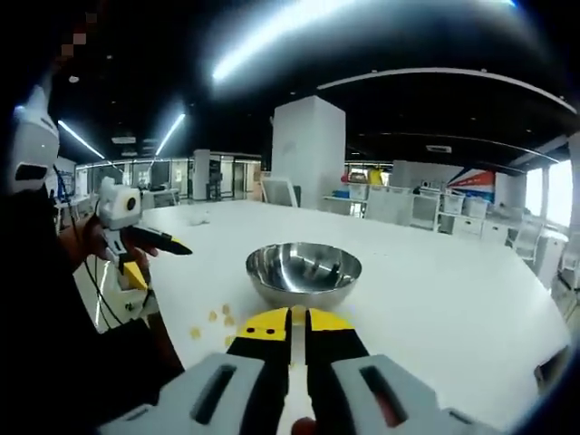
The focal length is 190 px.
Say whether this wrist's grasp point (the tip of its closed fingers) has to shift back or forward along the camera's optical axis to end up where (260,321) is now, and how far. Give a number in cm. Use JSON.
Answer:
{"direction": "back", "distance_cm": 3.7}

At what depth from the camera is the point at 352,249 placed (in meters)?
0.635

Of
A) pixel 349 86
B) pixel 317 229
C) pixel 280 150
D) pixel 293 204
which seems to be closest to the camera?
pixel 317 229

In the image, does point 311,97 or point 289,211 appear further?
point 311,97

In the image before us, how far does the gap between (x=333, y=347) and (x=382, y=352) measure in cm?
21.3

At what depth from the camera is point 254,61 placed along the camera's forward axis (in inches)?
80.40

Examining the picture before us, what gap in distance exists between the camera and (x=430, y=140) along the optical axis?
15.197ft

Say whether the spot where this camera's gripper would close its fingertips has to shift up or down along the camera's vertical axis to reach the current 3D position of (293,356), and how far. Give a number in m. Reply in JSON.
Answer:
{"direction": "down", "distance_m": 0.129}

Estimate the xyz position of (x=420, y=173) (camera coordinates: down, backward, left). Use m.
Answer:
(-1.811, -6.417, -4.893)

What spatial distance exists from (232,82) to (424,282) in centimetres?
365.7

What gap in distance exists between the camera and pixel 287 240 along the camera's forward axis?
2.335ft

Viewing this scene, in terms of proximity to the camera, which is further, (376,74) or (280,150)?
(280,150)

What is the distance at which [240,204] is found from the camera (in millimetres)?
1742

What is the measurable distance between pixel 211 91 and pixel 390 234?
373.7cm

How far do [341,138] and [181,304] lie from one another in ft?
12.877

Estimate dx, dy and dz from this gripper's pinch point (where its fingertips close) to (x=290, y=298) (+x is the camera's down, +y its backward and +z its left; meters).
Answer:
(0.049, -0.107, 0.022)

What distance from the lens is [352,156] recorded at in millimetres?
6506

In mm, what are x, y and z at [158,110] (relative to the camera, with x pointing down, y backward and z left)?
(-2466, -2926, 3199)

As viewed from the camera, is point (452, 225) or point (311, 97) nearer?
point (452, 225)

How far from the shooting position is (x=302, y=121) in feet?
10.205

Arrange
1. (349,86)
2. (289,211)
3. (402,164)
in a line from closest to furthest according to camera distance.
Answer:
(289,211)
(349,86)
(402,164)

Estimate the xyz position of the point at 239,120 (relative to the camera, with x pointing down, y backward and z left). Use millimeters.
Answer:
(-2541, -4298, 1528)

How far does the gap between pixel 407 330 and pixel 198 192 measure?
7157 millimetres

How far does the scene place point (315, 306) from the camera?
0.796 ft

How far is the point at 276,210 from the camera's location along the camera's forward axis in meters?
1.405

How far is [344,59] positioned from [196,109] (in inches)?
129.40

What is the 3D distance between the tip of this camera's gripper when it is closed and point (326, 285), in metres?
0.215
